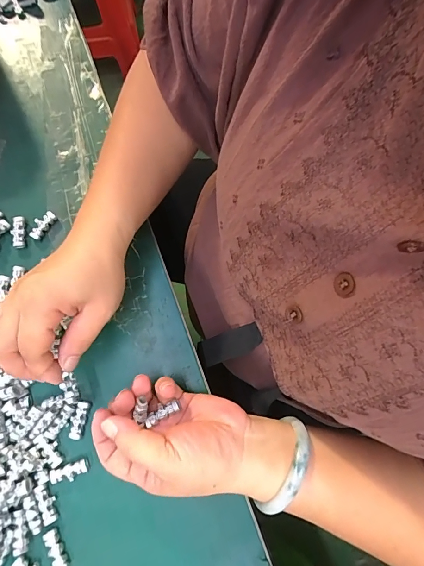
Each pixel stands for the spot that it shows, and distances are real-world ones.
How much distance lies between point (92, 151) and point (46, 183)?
0.058 meters

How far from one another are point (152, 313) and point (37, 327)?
0.360 feet

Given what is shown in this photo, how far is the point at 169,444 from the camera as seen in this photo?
22.2 cm

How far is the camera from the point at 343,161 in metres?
0.186

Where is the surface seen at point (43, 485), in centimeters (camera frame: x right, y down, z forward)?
(-13.8, 16.5, 27.7)

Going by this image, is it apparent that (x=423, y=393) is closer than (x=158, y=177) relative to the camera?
Yes

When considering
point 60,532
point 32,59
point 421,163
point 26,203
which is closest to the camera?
point 421,163

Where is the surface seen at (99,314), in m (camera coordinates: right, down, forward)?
(-0.083, 0.023, 0.250)

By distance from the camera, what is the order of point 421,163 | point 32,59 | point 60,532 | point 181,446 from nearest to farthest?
point 421,163
point 181,446
point 60,532
point 32,59

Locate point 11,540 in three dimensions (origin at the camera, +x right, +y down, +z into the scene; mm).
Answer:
(-157, 201, 264)

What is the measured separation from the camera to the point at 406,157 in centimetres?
16.7

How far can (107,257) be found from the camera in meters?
0.253

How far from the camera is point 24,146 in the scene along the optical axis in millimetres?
355

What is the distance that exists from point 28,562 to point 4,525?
1.35 inches

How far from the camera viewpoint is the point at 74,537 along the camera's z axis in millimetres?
274

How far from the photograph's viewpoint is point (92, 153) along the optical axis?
0.354 meters

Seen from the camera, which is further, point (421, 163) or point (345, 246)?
point (345, 246)

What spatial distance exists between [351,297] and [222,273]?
0.162 m

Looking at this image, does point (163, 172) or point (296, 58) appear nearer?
point (296, 58)

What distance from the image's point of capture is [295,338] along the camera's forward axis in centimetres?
23.3

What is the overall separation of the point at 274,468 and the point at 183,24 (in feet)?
1.100

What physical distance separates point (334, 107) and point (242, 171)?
0.069 m

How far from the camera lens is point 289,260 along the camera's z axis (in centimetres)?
22.0
